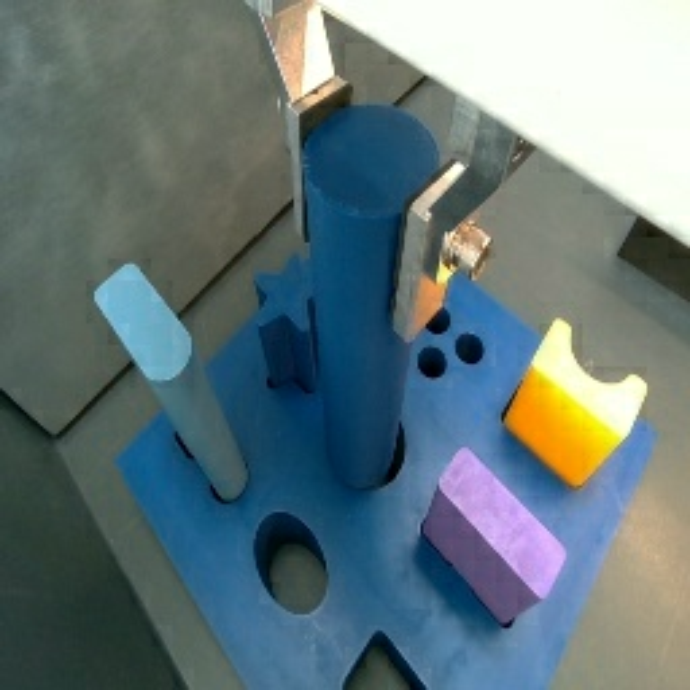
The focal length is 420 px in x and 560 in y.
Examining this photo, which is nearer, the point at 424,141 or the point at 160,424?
the point at 424,141

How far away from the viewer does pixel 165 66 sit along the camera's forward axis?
0.338 meters

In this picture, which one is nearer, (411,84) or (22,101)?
(22,101)

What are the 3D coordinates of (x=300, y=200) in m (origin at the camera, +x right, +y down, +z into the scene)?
(-0.012, -0.038, 0.145)

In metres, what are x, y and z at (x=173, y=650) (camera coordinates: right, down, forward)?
(-0.098, 0.137, 0.253)

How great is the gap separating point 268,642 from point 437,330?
0.190m

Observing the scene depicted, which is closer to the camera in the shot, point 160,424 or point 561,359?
point 561,359

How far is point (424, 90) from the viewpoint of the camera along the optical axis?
482mm

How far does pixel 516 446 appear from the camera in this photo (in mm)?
245

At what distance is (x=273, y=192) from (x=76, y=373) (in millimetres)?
200

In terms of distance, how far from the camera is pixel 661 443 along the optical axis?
0.295 metres

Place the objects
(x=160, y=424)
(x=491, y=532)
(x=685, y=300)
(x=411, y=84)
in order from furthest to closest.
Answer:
(x=411, y=84) > (x=685, y=300) > (x=160, y=424) > (x=491, y=532)

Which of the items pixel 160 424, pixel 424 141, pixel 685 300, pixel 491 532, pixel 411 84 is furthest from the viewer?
pixel 411 84

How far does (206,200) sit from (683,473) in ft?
1.279

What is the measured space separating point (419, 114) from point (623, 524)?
352 mm

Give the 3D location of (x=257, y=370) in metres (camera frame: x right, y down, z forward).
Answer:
(-0.052, 0.011, 0.274)

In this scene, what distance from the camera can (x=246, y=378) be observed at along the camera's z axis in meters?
0.272

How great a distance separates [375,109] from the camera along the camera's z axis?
14.2 cm

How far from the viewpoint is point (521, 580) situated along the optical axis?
0.169m

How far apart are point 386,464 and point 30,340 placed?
0.851ft

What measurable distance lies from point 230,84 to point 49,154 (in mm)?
148

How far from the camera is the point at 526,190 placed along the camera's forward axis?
0.408m

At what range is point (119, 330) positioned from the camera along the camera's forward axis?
16.6 centimetres
